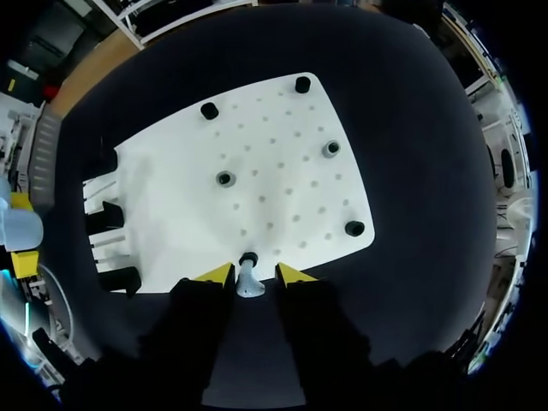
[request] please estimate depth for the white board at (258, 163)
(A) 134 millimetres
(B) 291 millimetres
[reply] A
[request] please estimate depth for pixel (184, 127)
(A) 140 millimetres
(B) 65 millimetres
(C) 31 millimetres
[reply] A
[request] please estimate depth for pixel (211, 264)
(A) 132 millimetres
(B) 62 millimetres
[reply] A
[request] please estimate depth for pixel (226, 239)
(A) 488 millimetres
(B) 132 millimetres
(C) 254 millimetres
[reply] B
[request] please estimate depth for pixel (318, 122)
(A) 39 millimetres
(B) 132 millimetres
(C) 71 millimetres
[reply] B
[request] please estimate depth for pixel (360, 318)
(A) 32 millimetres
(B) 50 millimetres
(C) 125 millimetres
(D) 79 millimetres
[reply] C
